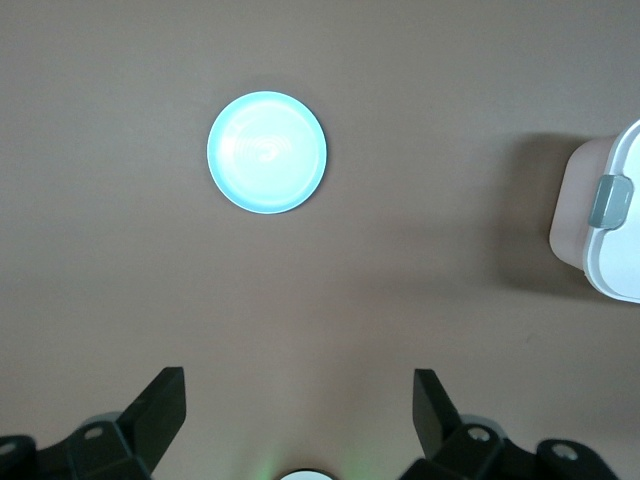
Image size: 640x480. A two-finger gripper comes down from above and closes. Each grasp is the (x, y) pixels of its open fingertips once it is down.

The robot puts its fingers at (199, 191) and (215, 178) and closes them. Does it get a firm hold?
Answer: No

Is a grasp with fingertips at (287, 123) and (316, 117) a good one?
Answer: No

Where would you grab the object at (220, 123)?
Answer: [[274, 132], [288, 90]]

